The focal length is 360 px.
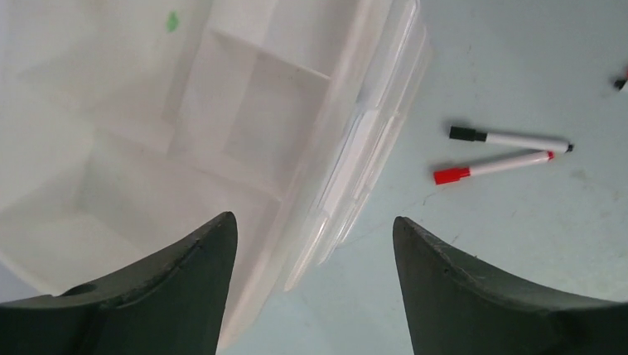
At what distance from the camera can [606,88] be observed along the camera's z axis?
11.91 inches

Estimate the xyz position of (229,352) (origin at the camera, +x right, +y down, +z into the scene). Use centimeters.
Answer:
(-11.5, 23.9, 48.2)

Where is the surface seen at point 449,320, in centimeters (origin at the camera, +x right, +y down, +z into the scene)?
(3.4, 3.6, 8.8)

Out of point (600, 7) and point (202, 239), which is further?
point (600, 7)

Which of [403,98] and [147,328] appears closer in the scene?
[147,328]

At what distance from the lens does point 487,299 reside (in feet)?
0.221

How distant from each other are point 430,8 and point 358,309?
0.330 metres

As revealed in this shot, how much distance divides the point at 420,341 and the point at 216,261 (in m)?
0.073

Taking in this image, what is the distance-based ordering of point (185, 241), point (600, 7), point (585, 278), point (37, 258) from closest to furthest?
point (185, 241) < point (37, 258) < point (600, 7) < point (585, 278)

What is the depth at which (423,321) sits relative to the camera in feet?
0.357

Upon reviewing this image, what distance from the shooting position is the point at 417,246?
114 millimetres

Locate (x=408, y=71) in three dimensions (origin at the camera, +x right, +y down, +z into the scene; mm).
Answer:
(92, -104, 347)

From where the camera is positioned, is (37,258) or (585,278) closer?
(37,258)

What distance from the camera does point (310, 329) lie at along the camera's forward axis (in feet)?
1.422

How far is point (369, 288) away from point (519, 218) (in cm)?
17.1

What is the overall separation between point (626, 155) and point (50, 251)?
0.440 m

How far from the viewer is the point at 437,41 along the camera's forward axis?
0.348m

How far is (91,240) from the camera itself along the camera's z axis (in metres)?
0.228

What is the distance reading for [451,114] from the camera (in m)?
0.350

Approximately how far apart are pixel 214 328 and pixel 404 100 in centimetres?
30.4

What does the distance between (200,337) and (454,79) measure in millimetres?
327

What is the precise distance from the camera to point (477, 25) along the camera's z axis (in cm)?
33.3

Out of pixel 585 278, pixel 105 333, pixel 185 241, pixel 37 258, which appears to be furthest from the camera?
pixel 585 278
